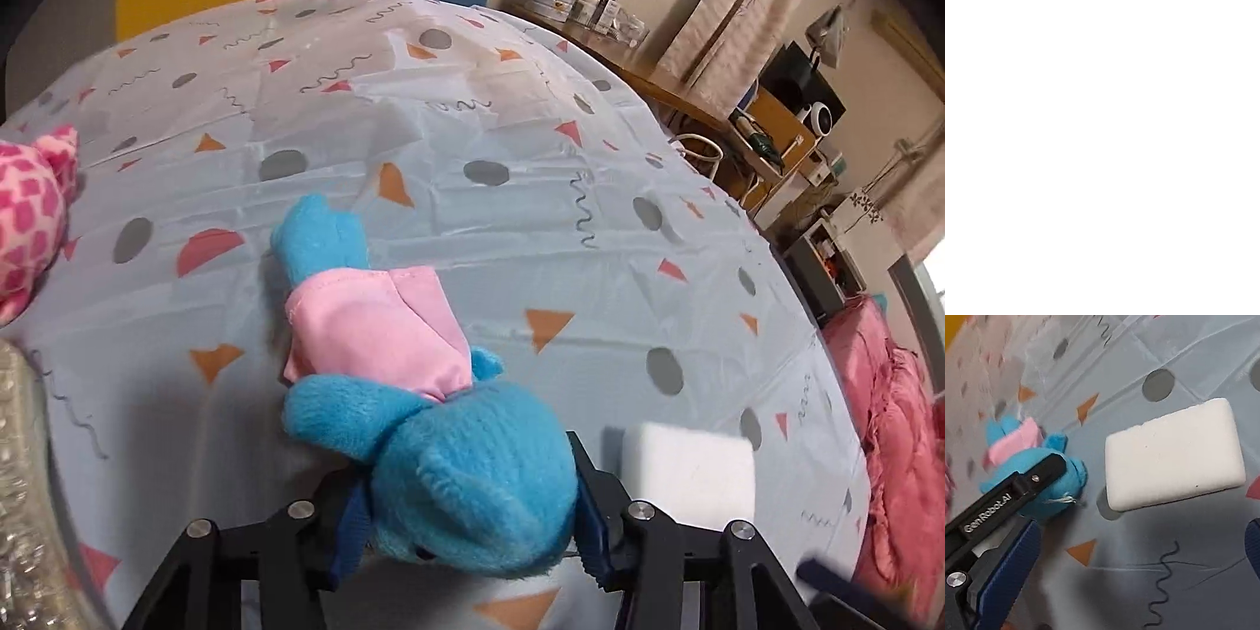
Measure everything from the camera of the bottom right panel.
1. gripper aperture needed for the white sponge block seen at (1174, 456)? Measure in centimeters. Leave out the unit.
5.9
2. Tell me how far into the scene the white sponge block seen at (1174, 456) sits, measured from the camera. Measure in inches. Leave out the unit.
7.0
